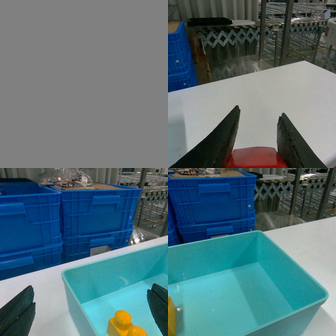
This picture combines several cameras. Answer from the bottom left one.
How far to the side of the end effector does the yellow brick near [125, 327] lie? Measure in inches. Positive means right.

+2.3

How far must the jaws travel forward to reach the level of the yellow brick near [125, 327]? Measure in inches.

2.0

